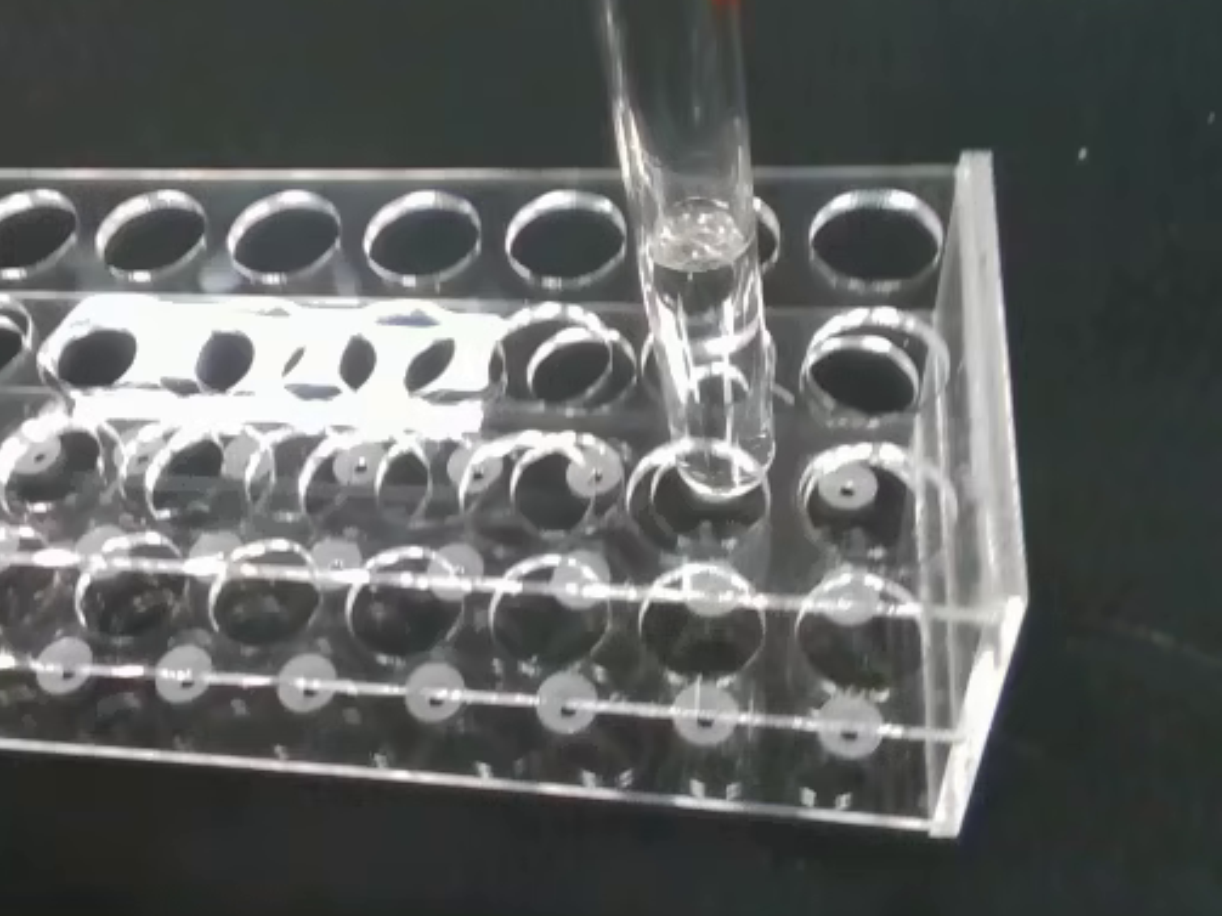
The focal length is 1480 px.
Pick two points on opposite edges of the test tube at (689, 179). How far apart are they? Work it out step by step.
Physical size ≈ 1.8 cm
Edge pixels: (625, 185), (750, 174)
Apparent size = sqrt((750 - 625)^2 + (185 - 174)^2) = 125 px
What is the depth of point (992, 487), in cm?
19.7
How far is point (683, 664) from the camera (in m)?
0.24
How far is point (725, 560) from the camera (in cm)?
23.4
